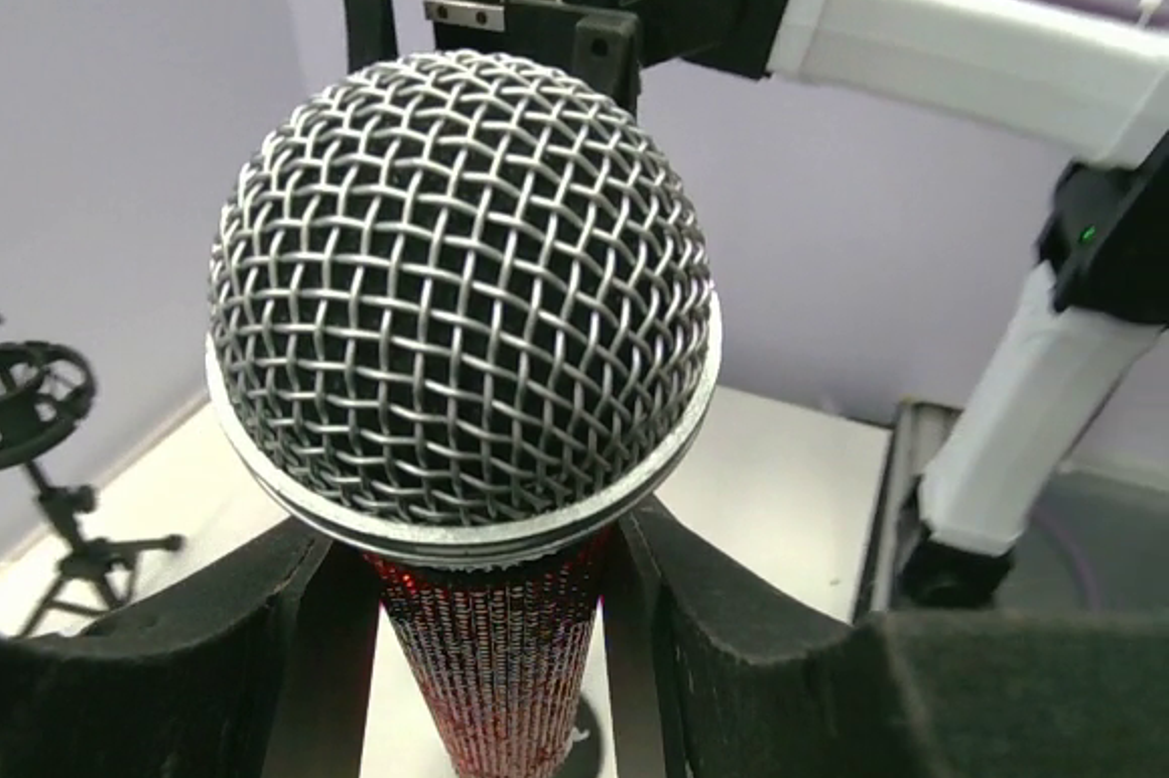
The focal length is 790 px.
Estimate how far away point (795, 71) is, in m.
0.378
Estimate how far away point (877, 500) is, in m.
0.764
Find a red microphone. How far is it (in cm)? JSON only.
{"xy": [464, 347], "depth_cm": 7.0}
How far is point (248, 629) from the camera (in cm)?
7.4
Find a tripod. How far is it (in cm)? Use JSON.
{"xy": [3, 404], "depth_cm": 41.9}
